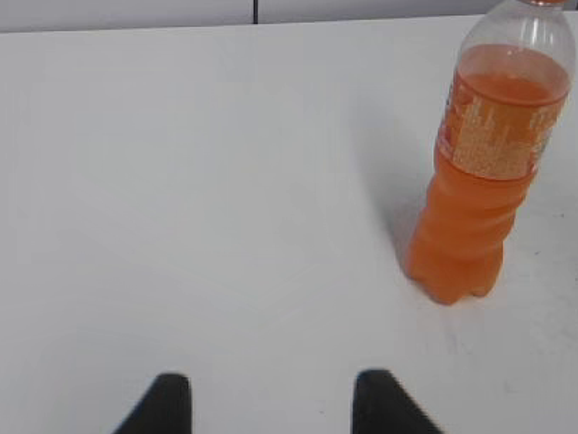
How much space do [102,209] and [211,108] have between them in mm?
155

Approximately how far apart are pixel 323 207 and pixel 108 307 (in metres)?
0.178

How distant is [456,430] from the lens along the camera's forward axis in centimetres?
40.0

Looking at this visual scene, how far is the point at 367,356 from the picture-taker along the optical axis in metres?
0.433

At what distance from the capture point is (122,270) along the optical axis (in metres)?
0.473

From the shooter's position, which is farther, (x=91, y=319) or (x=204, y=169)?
(x=204, y=169)

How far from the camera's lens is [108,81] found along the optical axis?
2.103 feet

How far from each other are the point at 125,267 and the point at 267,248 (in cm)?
10.0

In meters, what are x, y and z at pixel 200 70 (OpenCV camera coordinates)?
(-0.085, -0.141, 0.665)

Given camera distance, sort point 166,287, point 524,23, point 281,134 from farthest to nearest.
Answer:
point 281,134 > point 166,287 > point 524,23

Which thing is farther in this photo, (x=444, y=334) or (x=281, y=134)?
(x=281, y=134)

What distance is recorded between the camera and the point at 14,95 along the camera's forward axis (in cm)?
61.7

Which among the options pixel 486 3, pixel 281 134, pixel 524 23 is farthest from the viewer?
pixel 486 3

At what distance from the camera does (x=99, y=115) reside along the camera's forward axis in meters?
0.602

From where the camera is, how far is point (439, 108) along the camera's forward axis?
0.638 metres

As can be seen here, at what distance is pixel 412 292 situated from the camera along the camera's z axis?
47.4cm

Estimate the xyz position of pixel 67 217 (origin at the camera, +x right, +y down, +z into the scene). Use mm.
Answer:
(-164, 1, 508)

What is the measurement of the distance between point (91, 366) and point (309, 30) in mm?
446

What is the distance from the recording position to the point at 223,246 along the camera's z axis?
0.496 metres

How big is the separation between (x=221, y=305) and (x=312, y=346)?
0.066 m

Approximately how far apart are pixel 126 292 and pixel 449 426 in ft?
0.715

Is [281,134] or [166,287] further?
[281,134]

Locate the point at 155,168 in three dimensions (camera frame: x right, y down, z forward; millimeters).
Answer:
(-108, -39, 555)
